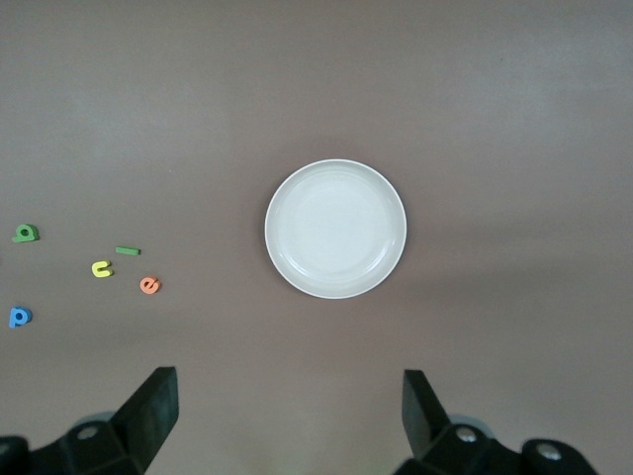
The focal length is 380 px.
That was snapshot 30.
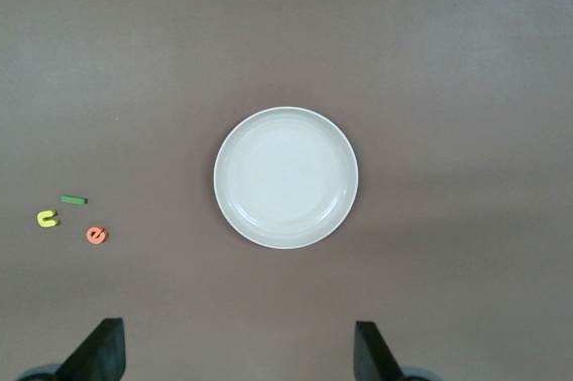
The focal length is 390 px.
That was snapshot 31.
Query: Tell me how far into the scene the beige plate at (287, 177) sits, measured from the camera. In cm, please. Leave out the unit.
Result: 55.4
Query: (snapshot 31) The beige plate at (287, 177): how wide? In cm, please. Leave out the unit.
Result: 19.9
